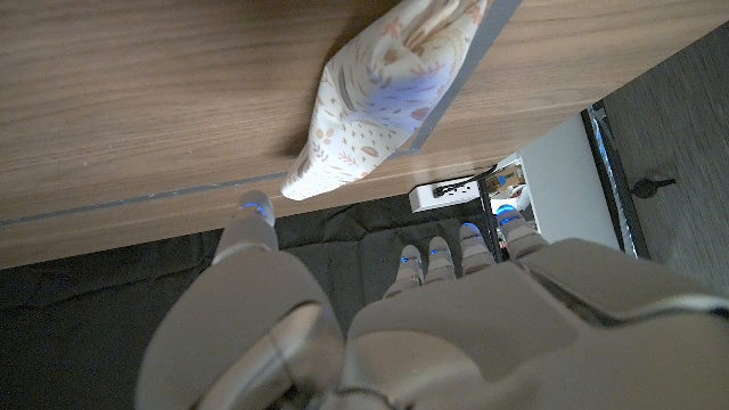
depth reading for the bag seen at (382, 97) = 4.6 in
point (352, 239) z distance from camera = 27.0 in
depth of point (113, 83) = 5.7 in
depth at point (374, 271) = 27.1 in
